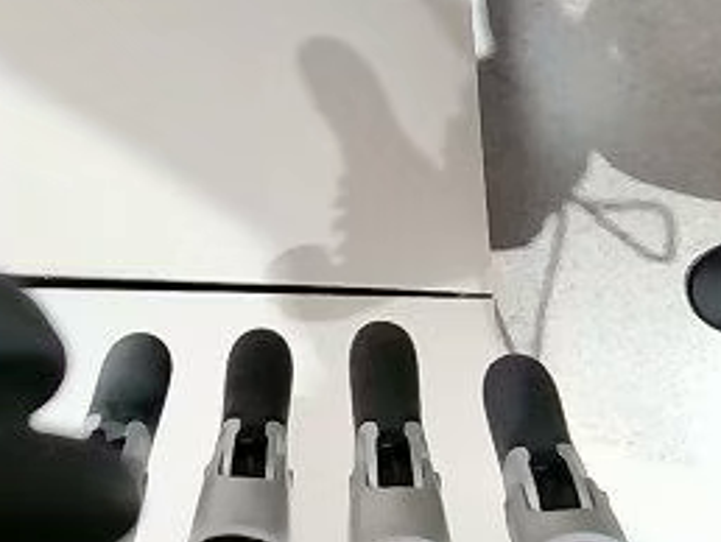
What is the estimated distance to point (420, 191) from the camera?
444 millimetres

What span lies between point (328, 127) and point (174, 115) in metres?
0.111

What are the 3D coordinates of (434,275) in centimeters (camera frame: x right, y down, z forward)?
(3.9, 0.2, 45.4)

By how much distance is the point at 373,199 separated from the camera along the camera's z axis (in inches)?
15.17

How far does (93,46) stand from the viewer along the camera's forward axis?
0.209 m

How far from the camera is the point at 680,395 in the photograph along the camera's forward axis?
0.614m

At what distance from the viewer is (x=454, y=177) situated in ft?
1.647

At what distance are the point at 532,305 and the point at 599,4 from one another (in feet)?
0.769

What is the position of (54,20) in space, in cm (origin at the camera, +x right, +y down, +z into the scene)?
(-7.6, -6.2, 19.6)

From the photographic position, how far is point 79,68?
0.668ft

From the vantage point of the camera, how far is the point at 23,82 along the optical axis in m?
0.185

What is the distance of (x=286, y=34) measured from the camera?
0.312 m

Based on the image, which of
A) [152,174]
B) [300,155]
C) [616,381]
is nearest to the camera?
[152,174]

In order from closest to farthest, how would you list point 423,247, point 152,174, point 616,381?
point 152,174
point 423,247
point 616,381

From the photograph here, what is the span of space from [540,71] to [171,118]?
47.0 centimetres

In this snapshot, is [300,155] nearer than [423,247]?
Yes

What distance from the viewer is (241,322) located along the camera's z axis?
0.273 metres

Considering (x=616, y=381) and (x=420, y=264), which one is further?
(x=616, y=381)

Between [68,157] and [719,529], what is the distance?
55.5cm

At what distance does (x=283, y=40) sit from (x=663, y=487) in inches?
18.08

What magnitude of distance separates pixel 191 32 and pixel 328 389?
0.493ft

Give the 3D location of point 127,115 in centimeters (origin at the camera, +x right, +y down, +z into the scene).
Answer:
(-6.5, -4.3, 22.1)
